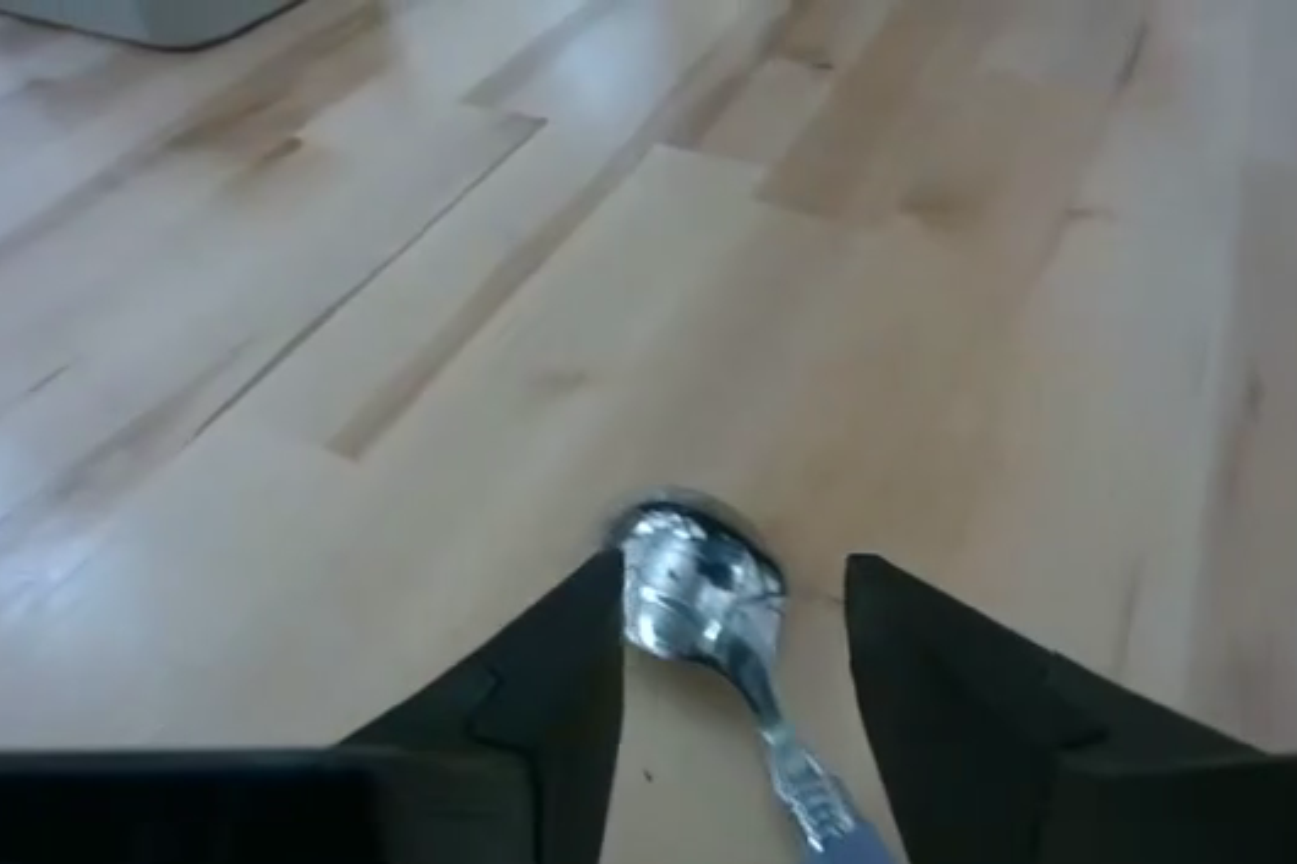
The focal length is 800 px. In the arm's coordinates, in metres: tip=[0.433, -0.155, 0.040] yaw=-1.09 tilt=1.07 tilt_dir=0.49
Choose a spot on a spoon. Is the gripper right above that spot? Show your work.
Spoon: pixel (708, 610)
Spot straight below the gripper: (722, 721)
Error right in the picture ≈ -0.002 m
Error up in the picture ≈ 0.018 m
Picture right, in the arm's axes = (cos(yaw), sin(yaw)) = (cos(-1.09), sin(-1.09)) = (0.462, -0.887)
Picture up, in the arm's axes = (-sin(yaw), cos(yaw)) = (0.887, 0.462)
Move = error right × picture right + error up × picture up = -0.002 × (0.462, -0.887) + 0.018 × (0.887, 0.462) = (0.015, 0.010) m
Target = tip + move = (0.433, -0.155) + (0.015, 0.010) = (0.448, -0.145) m
Length of the move = √(0.015² + 0.010²) = 0.018 m
Lined up (within 0.02 m)? 0.018 < 0.02, so yes
